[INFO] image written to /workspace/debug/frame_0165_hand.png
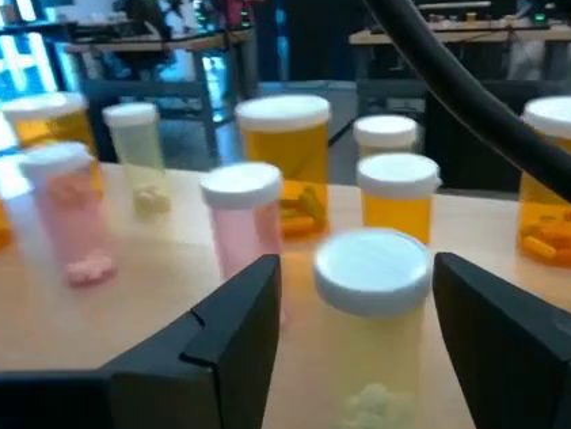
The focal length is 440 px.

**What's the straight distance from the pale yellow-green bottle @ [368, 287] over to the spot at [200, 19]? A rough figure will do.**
136 inches.

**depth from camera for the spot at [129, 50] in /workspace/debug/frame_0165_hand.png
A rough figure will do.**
126 inches.

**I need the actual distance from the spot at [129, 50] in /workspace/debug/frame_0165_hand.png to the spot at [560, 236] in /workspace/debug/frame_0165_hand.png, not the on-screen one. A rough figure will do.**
137 inches.

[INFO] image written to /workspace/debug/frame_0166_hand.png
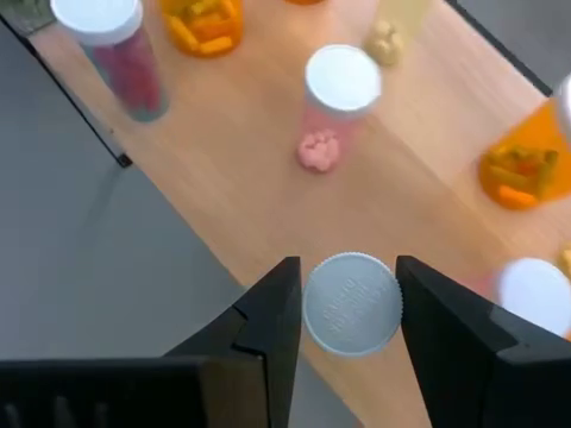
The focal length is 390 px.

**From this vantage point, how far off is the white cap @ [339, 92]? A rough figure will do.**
5 inches.

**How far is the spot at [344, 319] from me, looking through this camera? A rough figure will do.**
4 inches.

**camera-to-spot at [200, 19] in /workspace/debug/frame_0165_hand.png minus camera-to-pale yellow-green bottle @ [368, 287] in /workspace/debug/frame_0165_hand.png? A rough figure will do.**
121 inches.

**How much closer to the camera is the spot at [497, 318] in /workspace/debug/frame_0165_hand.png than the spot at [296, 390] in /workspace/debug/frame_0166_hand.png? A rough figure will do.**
9 inches.

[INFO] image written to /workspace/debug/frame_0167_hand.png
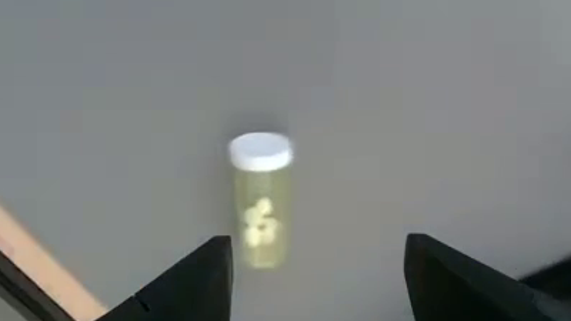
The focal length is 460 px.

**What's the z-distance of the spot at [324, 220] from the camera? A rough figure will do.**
9 inches.

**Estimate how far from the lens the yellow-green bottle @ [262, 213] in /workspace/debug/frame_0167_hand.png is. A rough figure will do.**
8 inches.

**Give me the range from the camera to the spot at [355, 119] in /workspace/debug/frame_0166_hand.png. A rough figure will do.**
5 inches.

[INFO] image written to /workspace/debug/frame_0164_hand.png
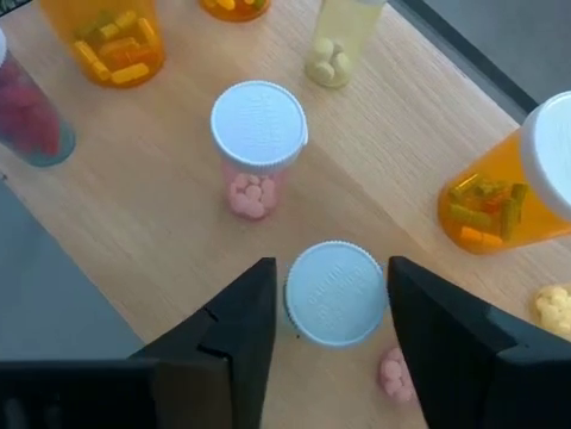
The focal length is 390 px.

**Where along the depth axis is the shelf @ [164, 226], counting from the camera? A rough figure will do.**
6 inches.

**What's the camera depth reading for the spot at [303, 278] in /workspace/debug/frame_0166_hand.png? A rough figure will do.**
7 inches.

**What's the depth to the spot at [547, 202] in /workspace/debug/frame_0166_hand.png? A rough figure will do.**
7 inches.

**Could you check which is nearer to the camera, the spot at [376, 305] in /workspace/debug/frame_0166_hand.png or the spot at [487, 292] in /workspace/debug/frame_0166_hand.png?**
The spot at [376, 305] in /workspace/debug/frame_0166_hand.png.

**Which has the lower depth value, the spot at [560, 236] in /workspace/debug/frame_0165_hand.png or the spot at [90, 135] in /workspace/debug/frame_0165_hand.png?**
The spot at [560, 236] in /workspace/debug/frame_0165_hand.png.

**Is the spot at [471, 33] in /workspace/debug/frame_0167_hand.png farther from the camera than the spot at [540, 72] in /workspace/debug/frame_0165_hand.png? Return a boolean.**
False

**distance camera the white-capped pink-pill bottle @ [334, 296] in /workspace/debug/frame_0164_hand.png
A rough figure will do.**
4 inches.

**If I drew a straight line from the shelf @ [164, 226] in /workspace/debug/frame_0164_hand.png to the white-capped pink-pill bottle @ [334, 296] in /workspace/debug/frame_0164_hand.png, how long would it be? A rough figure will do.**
3 inches.

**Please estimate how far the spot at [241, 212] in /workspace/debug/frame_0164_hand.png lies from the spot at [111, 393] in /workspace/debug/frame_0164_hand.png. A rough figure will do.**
5 inches.

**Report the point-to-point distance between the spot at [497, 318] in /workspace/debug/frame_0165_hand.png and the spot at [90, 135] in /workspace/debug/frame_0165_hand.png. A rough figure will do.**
11 inches.

